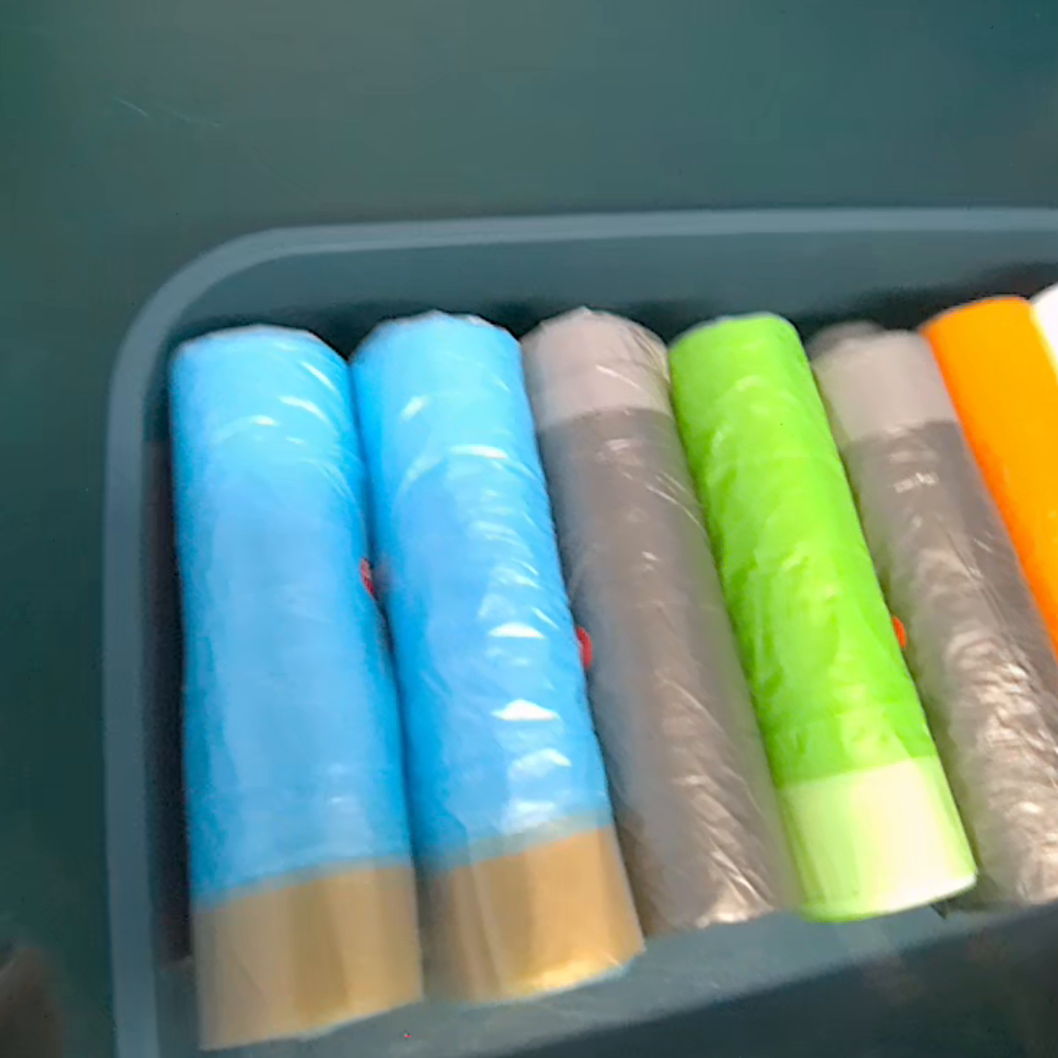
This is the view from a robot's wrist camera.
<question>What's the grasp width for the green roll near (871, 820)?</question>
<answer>Approximately 1.5 inches.</answer>
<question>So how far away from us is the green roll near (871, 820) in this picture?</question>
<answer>Approximately 9.0 inches.</answer>
